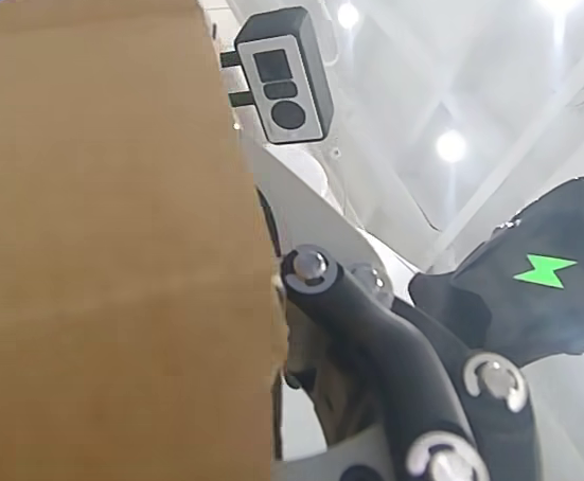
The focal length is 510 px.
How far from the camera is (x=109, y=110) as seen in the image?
7.8 cm

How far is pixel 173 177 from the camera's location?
0.067 metres

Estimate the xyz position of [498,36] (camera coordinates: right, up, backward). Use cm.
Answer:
(194.5, 187.3, -454.8)

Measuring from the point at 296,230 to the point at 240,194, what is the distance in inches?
1.52

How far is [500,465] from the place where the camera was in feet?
0.240

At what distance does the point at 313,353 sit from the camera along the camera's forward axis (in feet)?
0.296

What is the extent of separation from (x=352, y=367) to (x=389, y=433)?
13 millimetres

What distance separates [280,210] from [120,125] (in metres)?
0.039

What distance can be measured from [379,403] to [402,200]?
19.037ft

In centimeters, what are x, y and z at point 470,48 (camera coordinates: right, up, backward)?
(174.4, 184.0, -475.3)

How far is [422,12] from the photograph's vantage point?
4.962 m

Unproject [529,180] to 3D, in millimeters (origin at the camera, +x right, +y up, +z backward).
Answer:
(2161, 541, -4710)

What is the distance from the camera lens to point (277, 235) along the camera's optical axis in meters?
0.100

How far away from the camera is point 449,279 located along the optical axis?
637 millimetres

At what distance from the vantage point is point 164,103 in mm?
78

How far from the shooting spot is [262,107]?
0.258m

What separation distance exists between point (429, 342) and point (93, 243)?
2.23 inches
